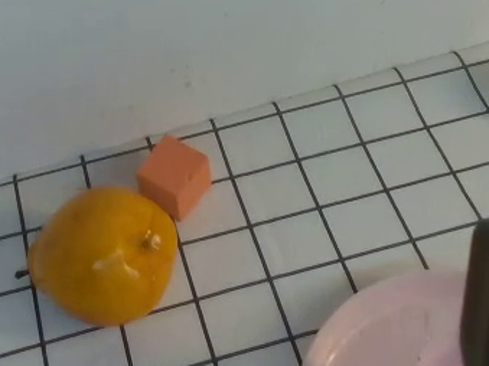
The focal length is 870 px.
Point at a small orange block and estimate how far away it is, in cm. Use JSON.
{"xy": [175, 175], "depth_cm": 57.8}
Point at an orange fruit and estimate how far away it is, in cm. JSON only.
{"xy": [101, 257], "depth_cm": 50.0}
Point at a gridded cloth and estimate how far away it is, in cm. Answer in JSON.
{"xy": [351, 185], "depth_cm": 61.0}
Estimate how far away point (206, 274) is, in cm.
56.8
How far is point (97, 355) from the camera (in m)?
0.536
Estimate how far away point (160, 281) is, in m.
0.514
